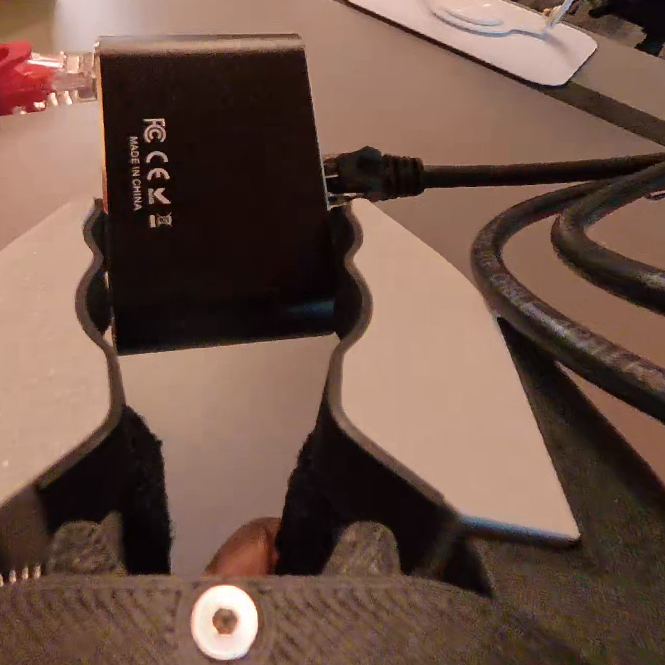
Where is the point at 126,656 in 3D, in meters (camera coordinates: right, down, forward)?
(-0.018, 0.027, 0.050)

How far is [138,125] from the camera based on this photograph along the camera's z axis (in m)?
0.11

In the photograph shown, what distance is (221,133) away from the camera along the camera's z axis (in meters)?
0.12

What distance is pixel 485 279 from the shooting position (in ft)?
0.37

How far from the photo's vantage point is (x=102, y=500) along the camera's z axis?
0.244 feet

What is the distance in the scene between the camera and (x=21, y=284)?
8.7 centimetres

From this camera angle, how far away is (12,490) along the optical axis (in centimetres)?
6.2

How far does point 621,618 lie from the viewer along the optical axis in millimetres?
66

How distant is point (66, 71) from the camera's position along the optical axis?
0.373ft

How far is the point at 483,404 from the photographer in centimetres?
8.4
